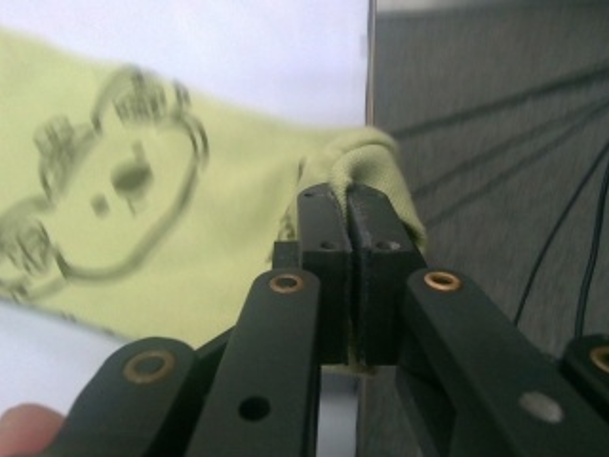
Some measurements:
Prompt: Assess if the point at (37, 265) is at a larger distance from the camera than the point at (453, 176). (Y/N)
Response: N

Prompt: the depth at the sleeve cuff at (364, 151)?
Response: 11.7 cm

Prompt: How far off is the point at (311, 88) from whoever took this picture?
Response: 15.8 cm

